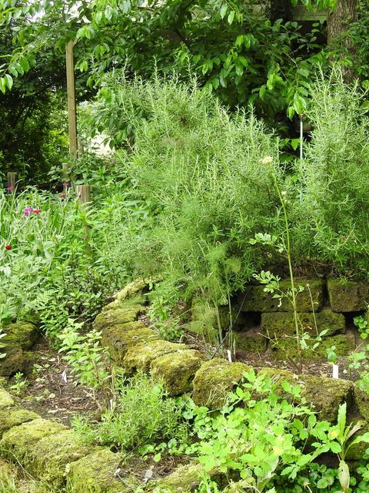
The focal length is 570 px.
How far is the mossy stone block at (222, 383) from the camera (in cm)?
267.2
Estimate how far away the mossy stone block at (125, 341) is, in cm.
336.3
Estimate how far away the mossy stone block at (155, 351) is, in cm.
308.8
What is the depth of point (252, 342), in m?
3.289
